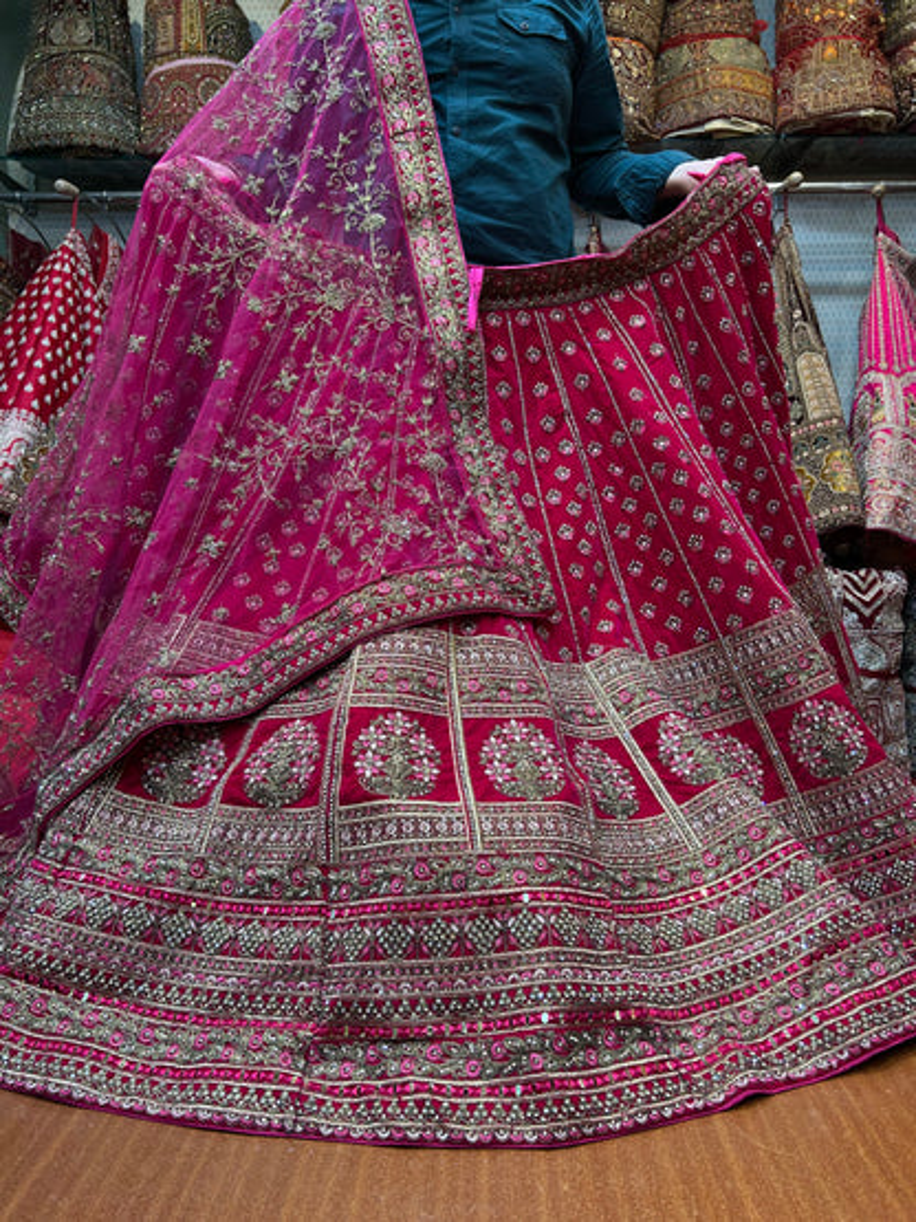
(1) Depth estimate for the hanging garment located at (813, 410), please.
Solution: 325.4 cm
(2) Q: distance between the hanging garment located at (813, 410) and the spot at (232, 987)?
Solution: 200.7 cm
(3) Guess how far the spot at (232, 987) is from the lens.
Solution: 176.8 cm
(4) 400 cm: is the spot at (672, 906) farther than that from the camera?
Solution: no
